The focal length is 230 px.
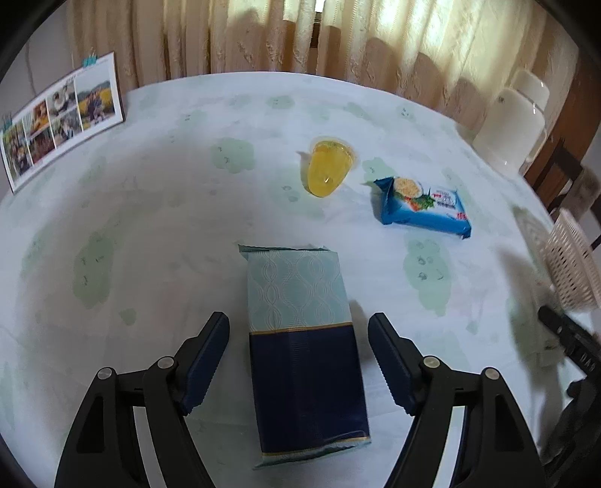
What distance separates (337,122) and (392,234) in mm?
196

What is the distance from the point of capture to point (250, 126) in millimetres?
244

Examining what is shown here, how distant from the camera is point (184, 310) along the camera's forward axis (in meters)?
0.120

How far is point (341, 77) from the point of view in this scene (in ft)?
2.009

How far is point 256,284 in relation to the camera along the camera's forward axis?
0.382 ft

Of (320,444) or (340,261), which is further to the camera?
(340,261)

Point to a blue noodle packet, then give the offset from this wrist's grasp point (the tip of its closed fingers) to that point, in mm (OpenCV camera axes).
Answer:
[425,204], offset (106, -77, 41)

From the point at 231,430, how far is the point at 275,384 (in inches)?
1.63

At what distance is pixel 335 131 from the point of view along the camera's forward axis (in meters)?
0.257

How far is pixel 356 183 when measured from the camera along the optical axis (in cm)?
20.2

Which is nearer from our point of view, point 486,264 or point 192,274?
point 192,274

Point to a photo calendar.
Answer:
[56, 120]

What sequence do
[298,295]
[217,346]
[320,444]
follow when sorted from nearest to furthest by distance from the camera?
[320,444] < [217,346] < [298,295]

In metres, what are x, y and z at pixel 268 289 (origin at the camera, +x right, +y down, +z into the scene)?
(-0.015, 0.018, 0.115)

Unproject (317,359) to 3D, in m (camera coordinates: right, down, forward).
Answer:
(0.008, 0.047, 0.096)

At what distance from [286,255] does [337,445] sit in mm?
101

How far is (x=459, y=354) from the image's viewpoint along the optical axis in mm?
121

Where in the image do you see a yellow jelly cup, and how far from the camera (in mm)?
(327, 167), 174 mm

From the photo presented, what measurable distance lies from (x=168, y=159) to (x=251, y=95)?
0.203 m

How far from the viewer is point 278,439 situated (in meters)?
0.073
